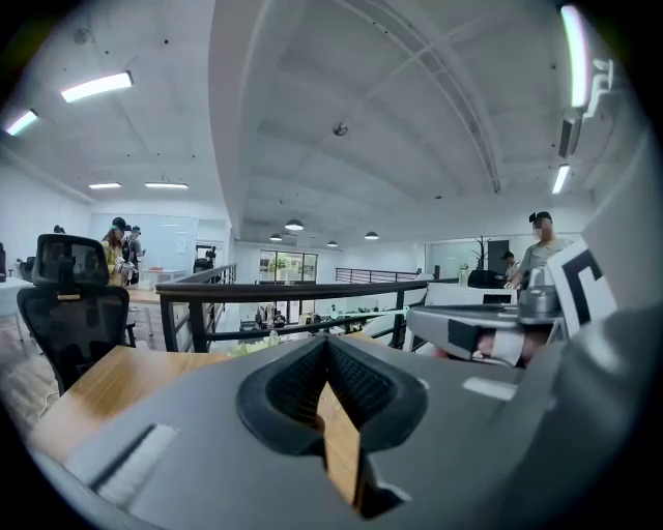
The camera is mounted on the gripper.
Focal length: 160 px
From this vantage point, how far off is the point at <363, 205>? -> 5.97 metres
Please tell me whether the dark railing at pixel <301, 293> or the point at <220, 167> is farther from the camera. -> the point at <220, 167>
Need to know if the point at <434, 186> is further from the camera than the point at <443, 146>. -> yes
what's the real distance the point at <418, 152> to the dark railing at pixel <301, 293> -> 3.93 metres
What is the depth value of the point at <448, 139>? -> 2.17 metres
What's the depth to the point at <418, 152>? -> 2.79 metres
